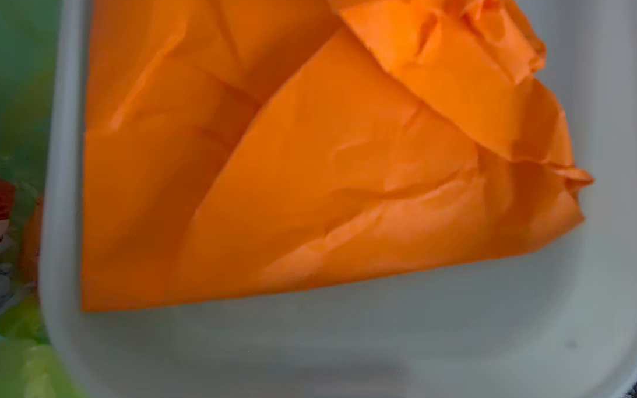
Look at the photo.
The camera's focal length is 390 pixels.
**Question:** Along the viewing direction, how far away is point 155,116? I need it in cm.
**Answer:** 8.0

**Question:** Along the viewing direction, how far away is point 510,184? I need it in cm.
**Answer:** 7.6

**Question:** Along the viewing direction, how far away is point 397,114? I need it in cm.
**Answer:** 7.4

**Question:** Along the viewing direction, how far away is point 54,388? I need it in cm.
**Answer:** 13.4

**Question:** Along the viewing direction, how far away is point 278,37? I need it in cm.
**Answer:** 7.7

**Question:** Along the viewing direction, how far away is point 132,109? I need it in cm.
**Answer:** 8.0

